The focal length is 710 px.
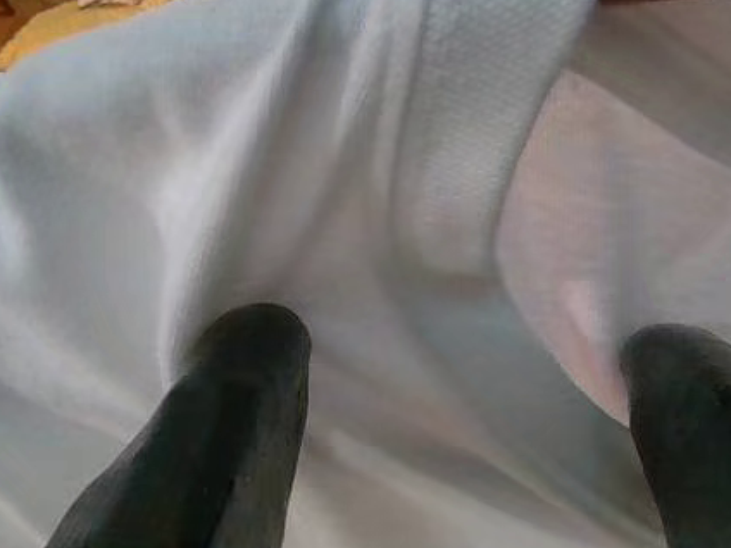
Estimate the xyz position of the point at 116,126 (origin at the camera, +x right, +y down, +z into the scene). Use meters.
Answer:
(-0.033, -0.019, 0.097)

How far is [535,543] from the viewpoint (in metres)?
0.114

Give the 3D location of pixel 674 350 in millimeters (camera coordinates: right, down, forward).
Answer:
(39, 10, 86)

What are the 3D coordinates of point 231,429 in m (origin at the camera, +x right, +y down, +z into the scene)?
(-0.013, 0.016, 0.072)

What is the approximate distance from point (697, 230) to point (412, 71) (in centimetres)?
4.4

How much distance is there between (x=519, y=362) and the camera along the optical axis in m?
0.102

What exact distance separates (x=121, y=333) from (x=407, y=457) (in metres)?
0.048

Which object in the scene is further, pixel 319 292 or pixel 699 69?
pixel 319 292

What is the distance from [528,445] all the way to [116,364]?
0.063 meters

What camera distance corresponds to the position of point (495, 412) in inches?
4.12

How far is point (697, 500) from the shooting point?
72 millimetres

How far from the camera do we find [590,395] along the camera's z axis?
0.328 feet

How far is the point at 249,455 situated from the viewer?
2.79 inches

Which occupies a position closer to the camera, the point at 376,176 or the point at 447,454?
the point at 376,176

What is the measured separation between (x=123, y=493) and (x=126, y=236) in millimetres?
47

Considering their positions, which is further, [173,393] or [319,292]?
[319,292]

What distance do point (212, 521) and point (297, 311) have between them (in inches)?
1.63

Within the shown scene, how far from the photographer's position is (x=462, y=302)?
98mm

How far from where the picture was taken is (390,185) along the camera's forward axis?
0.087m

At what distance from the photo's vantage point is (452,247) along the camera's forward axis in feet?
0.302
